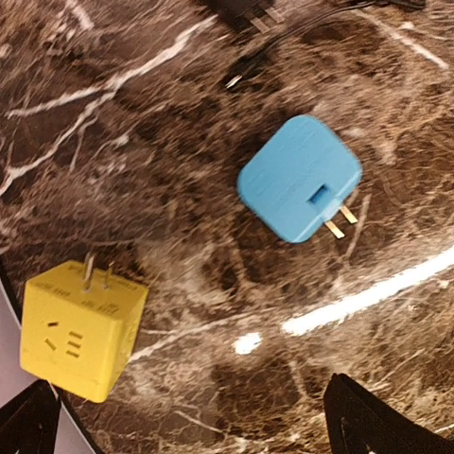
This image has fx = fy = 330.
Which vertical rule-of-thirds line is the yellow plug near x=82, y=311 farther from: left or right?
(A) right
(B) left
-> A
Is the blue plug near x=301, y=177 most distant from the right or left edge of the photo?
(A) right
(B) left
-> B
Scanning the image column by column from left to right, which do you reach first, the blue plug near x=301, y=177 or the yellow plug near x=82, y=311?
(A) the blue plug
(B) the yellow plug
-> B
